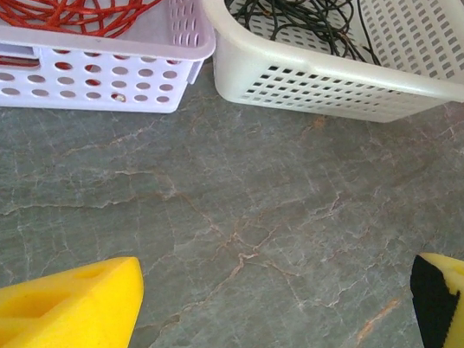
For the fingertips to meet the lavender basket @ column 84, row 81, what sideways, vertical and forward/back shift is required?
117 mm to the left, 18 mm up and 132 mm forward to reach the lavender basket @ column 84, row 81.

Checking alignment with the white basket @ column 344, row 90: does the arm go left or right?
Going by the photo, right.

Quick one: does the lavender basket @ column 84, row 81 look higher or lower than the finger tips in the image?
The lavender basket @ column 84, row 81 is higher in the image.

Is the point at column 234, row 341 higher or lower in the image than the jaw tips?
In the image, the point at column 234, row 341 appears lower than the jaw tips.

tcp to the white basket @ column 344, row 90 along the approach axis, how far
Something like 185 mm.

